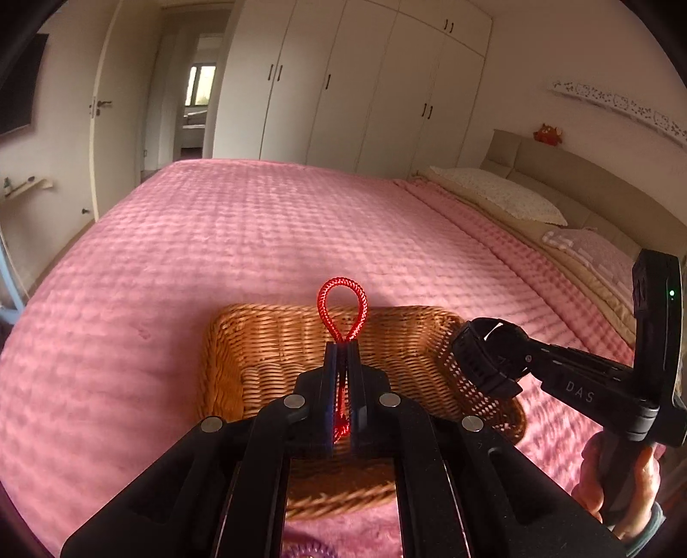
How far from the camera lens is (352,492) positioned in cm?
12.7

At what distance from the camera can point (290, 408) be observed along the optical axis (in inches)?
2.95

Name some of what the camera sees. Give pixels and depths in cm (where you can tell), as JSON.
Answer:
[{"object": "red cord bracelet", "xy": [343, 307]}, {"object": "pink bedspread", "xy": [257, 231], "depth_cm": 49.8}, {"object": "watch", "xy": [487, 357], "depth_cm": 16.5}, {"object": "wicker basket", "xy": [275, 340], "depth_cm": 26.2}]

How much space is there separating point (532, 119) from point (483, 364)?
2125 mm

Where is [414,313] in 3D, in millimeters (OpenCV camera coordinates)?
(86, 35, 307)

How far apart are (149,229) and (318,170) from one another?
34.45 inches

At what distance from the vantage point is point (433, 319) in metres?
0.318

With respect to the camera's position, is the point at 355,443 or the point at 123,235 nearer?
the point at 355,443

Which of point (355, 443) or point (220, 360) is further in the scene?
point (220, 360)

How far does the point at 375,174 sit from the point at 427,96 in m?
0.849

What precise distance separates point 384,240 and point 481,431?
22.46 inches

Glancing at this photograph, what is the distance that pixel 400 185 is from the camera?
1252 mm

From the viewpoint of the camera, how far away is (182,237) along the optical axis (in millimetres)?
422

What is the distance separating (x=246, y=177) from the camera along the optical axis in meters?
0.818

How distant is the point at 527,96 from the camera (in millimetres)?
1251

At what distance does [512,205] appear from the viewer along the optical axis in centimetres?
93.4

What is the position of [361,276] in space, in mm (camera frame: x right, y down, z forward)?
(31, -13, 450)

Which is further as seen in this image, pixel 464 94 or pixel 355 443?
pixel 464 94
